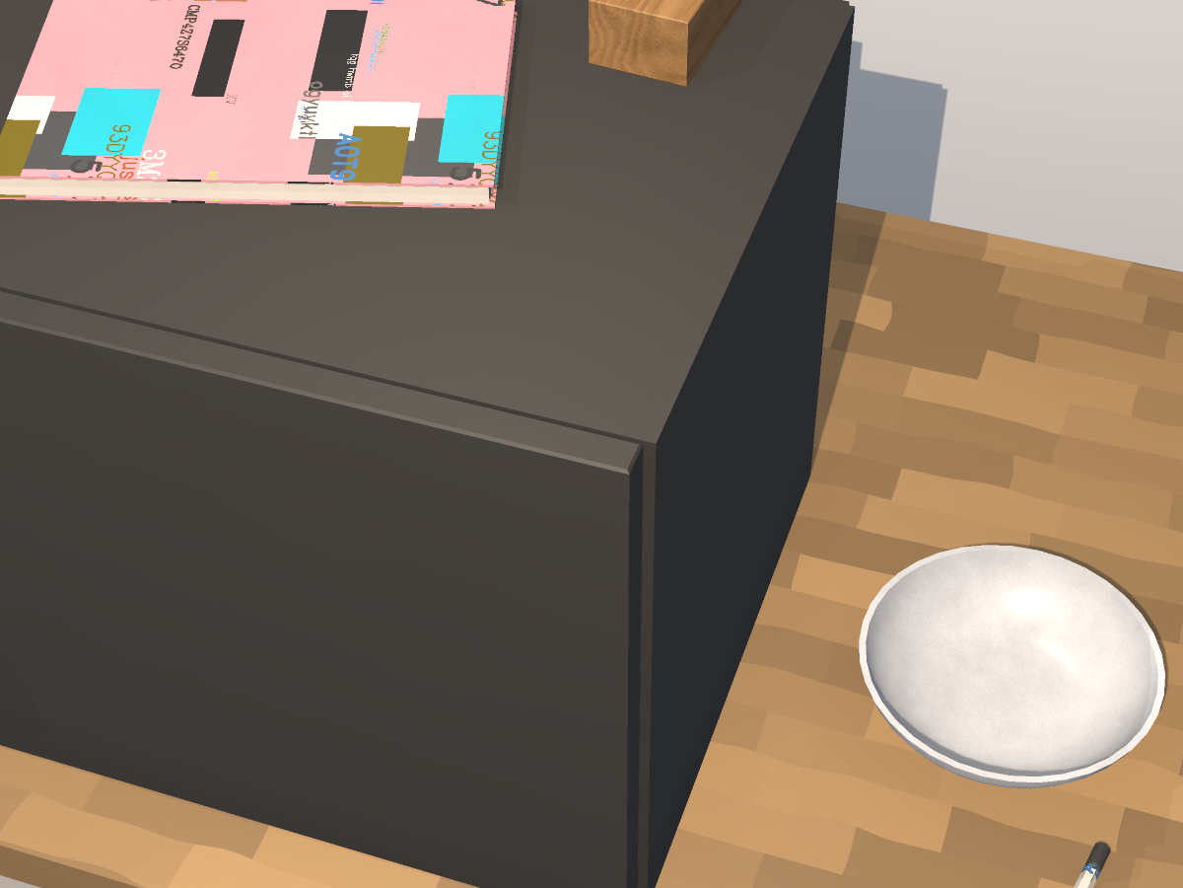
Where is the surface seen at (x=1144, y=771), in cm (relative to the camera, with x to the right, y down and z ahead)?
(24.2, 14.3, 91.7)

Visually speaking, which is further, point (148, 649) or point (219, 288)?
point (148, 649)

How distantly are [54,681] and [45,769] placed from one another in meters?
0.067

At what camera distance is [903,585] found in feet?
3.133

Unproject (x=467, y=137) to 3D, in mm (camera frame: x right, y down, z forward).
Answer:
(-46, -113, 773)

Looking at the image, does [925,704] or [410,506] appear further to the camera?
[925,704]

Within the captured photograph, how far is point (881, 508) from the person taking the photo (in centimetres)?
102.9

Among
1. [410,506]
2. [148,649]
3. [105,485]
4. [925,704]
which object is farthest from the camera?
[925,704]

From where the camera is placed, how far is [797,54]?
0.827 m

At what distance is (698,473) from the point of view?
2.483 ft

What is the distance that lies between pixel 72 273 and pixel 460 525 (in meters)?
0.165

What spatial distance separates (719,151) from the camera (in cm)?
78.4

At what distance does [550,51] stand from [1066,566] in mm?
340

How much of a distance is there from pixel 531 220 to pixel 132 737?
0.974 ft

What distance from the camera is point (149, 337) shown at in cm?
71.3

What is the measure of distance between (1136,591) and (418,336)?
433mm

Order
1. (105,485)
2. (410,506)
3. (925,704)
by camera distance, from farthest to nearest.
(925,704), (105,485), (410,506)

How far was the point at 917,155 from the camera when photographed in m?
1.552

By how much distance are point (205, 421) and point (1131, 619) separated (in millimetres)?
441

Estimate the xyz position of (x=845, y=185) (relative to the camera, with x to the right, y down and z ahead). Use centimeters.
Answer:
(19.3, -19.7, 159.3)

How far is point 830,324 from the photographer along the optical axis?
1.124m

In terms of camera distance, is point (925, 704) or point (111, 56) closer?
point (111, 56)

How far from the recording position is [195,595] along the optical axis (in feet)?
2.613
